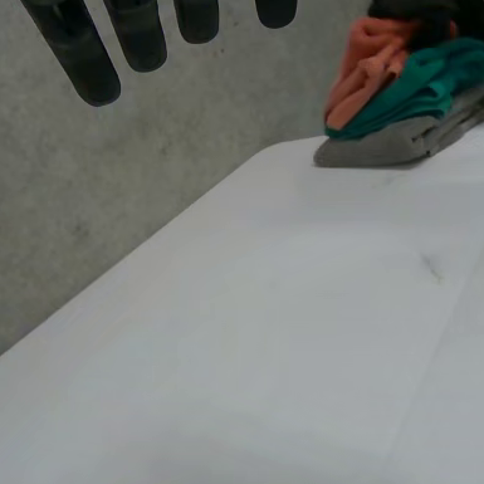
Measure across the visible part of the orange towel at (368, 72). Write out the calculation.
Physical size ~ 13.7 cm
Opposite edges: (352, 117), (388, 19)
Size in pixels = sqrt((388 - 352)**2 + (117 - 19)**2) = 104 px
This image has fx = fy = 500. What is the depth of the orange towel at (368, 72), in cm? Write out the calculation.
Depth = focal length * physical size / size in pixels = 500 * 13.7 / 104 = 65.9 cm
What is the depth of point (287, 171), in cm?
82.3
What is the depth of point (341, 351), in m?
0.382
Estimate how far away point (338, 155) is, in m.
0.721
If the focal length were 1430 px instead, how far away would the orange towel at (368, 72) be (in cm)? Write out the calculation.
Depth = focal length * physical size / size in pixels = 1430 * 13.7 / 104 = 188.4 cm
